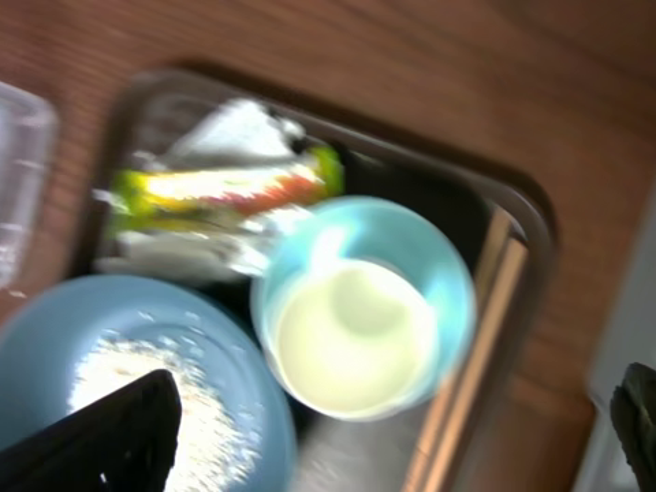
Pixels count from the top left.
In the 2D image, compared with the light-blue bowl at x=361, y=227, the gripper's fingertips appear lower.
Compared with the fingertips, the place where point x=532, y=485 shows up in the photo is lower.
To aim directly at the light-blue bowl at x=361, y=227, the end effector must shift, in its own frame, down.
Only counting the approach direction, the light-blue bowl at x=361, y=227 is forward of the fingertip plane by 15.9 cm.
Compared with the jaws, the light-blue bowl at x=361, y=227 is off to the left.
